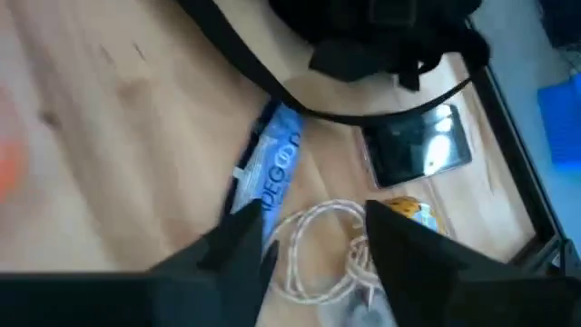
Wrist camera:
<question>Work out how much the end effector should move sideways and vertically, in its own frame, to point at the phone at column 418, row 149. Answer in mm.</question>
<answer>Right: 125 mm and down: 39 mm</answer>
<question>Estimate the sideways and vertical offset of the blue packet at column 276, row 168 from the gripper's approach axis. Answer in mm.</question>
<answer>Left: 22 mm and down: 31 mm</answer>
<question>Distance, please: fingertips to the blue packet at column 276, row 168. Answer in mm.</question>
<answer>Roughly 132 mm</answer>
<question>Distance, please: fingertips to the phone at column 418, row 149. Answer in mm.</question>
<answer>Roughly 241 mm</answer>
